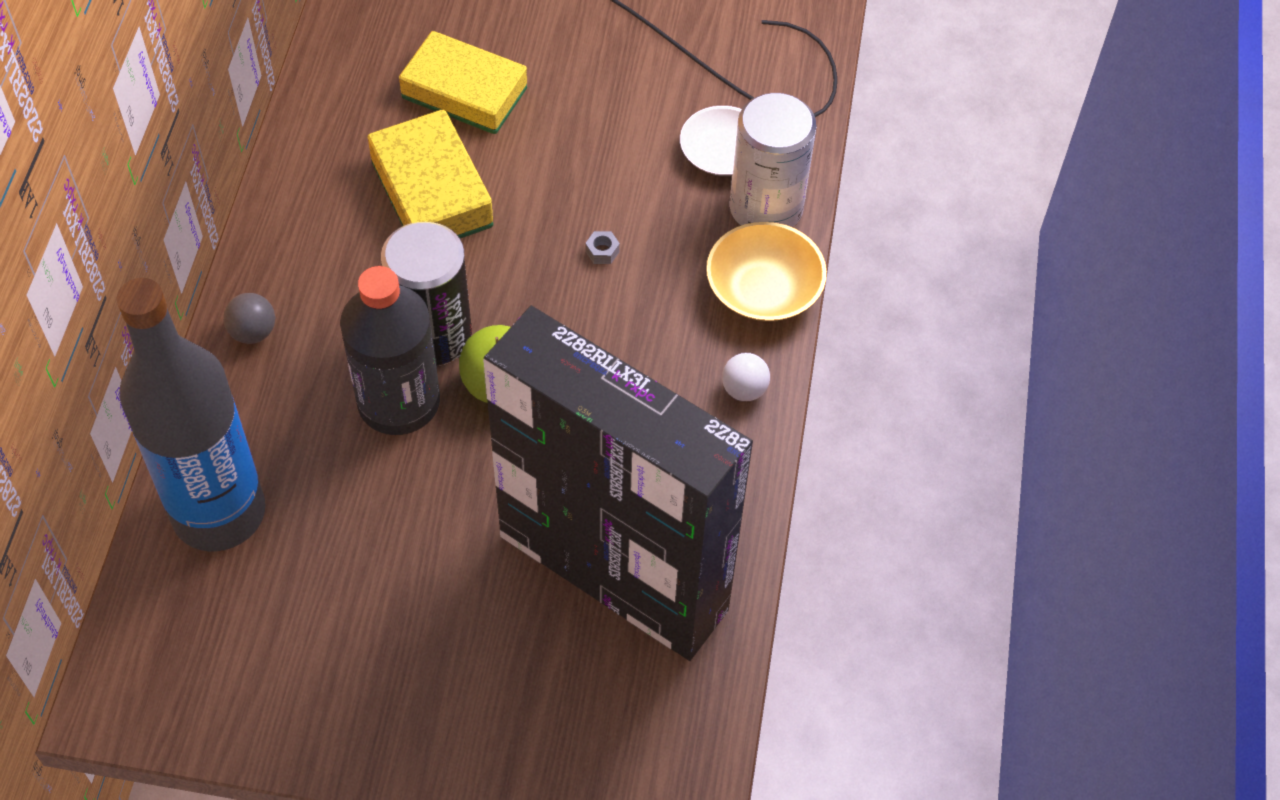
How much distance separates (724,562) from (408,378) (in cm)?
30.2

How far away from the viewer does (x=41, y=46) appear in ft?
5.371

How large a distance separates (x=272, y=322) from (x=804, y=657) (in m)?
0.996

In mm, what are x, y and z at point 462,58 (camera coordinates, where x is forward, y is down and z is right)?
(1711, -313, -163)

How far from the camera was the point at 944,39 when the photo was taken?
2865 mm

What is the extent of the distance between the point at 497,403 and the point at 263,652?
0.299m

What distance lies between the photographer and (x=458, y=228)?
1627 mm

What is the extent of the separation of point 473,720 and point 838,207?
1445mm

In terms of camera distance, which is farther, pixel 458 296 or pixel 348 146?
pixel 348 146

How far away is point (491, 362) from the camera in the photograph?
4.135 feet

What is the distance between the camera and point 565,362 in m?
1.261

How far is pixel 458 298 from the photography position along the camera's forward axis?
1507 millimetres

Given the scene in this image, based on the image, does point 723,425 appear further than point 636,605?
No

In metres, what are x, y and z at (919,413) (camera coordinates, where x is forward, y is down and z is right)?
(2.513, 0.018, 0.377)

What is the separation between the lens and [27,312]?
1697 mm

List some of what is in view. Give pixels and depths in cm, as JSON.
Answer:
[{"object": "bottle", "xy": [390, 354], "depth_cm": 143.5}]

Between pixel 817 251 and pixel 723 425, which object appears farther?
pixel 817 251

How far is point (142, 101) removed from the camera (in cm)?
190.1
